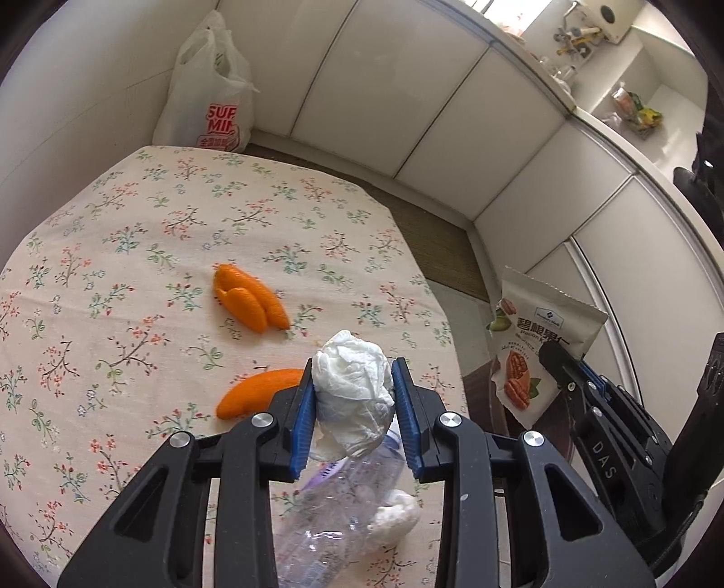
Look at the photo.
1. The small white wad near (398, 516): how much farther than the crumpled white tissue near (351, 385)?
6.6 centimetres.
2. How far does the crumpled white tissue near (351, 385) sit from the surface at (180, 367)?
18.5 centimetres.
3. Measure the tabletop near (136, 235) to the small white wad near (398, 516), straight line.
37.5 centimetres.
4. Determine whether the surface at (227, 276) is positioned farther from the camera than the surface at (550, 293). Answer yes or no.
Yes.
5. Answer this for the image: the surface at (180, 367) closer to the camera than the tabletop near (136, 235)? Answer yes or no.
Yes.
